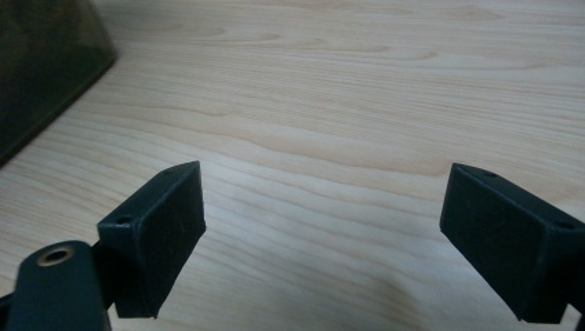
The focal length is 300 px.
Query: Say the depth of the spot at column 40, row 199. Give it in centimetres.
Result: Approx. 15.8 centimetres
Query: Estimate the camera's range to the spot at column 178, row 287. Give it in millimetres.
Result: Approx. 125 millimetres
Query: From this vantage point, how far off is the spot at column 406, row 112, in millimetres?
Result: Approx. 176 millimetres
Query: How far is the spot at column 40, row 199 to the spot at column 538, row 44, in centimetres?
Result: Approx. 32.4 centimetres
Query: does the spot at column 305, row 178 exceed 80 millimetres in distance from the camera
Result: Yes
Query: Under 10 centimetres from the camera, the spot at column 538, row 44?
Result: No
